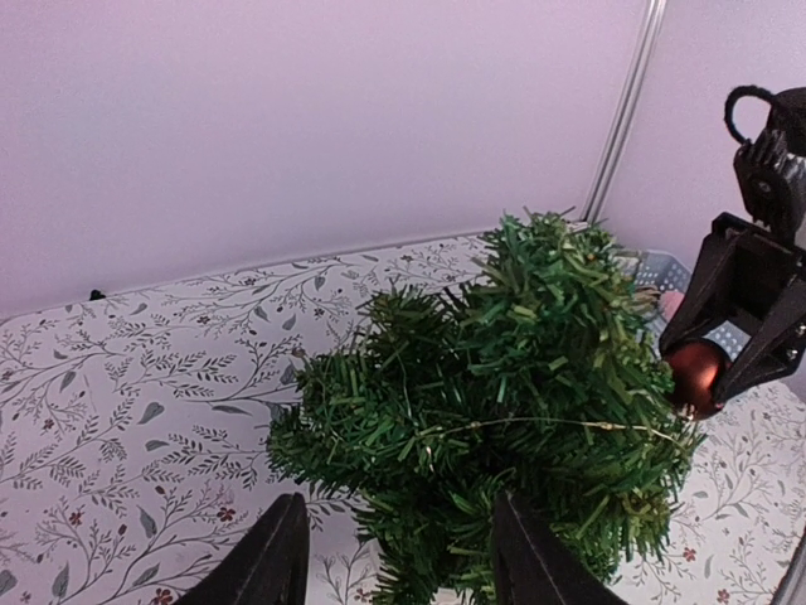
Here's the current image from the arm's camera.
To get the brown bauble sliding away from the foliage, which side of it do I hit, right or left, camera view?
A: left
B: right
A
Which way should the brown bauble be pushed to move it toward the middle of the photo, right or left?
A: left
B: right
A
